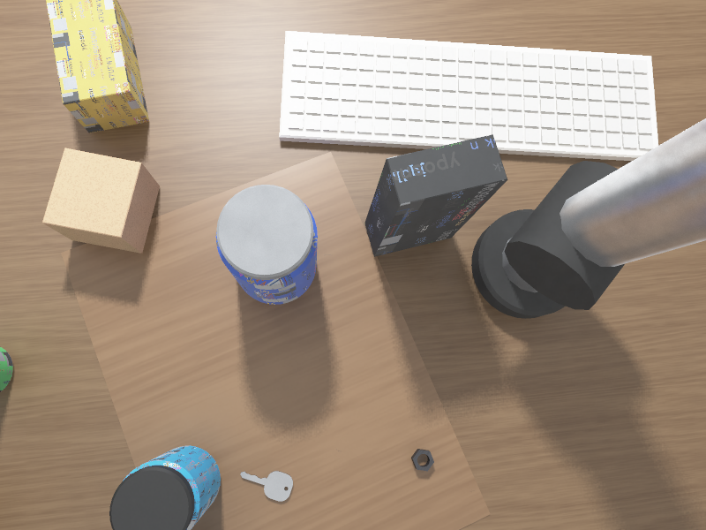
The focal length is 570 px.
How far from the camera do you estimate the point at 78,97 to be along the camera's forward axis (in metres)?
0.565

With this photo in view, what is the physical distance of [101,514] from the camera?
1.826 ft

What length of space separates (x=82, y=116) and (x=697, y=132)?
550 mm

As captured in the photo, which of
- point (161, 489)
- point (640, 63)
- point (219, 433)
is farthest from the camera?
point (640, 63)

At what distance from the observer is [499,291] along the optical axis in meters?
0.591

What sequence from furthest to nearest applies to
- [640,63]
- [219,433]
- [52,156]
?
[640,63], [52,156], [219,433]

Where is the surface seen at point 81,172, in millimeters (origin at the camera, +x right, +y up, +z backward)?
(-259, 88, -549)

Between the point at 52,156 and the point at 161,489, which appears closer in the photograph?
the point at 161,489

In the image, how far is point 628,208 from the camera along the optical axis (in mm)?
371

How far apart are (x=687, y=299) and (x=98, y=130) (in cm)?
67.8

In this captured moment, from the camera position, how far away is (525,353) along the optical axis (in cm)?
61.6

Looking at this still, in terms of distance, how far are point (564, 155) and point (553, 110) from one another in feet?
0.173

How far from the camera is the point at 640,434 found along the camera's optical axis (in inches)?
23.94

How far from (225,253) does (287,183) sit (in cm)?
19.1

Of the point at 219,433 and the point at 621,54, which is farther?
the point at 621,54

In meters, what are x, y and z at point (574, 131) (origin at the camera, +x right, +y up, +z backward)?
(0.252, 0.153, -0.656)

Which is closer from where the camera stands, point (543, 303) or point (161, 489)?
point (161, 489)

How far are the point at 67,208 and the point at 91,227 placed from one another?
30mm

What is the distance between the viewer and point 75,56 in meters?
0.573

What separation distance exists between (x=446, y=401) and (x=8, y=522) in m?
0.443

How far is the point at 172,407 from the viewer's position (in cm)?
57.9

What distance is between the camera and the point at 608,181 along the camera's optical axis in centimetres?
40.2

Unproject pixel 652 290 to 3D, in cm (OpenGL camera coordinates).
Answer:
(33.4, -2.8, -64.0)
